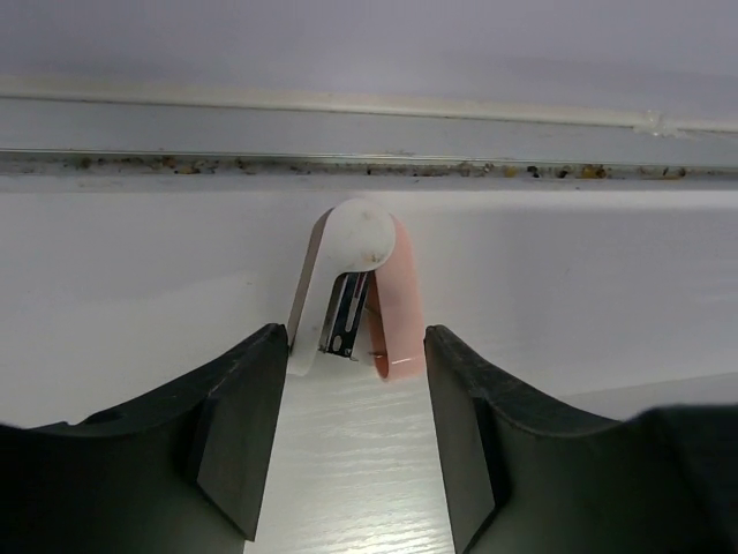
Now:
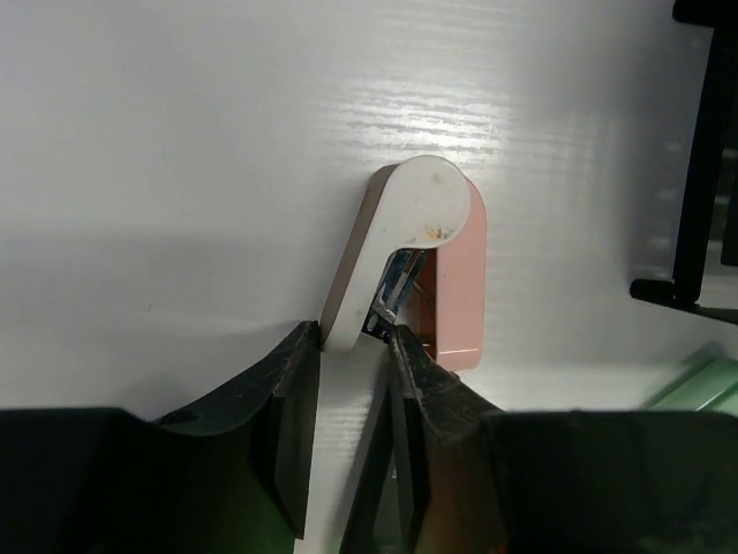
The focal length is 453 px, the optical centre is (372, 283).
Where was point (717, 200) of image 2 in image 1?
out of view
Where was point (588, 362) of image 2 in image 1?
out of view
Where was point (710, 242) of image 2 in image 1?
out of view
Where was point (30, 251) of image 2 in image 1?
out of view
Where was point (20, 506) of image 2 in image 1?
on the gripper
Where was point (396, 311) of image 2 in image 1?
moved
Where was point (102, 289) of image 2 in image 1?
out of view
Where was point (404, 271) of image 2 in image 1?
moved
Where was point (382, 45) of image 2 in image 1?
out of view
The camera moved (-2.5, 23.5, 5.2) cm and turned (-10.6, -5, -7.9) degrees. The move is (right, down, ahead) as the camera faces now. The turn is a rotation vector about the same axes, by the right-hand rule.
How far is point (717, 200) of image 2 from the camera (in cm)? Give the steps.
Same point in image 1: out of view, so can't triangulate
Depth ≈ 15.2 cm
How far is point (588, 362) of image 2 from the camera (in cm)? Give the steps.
Same point in image 1: out of view, so can't triangulate
Depth ≈ 17.1 cm
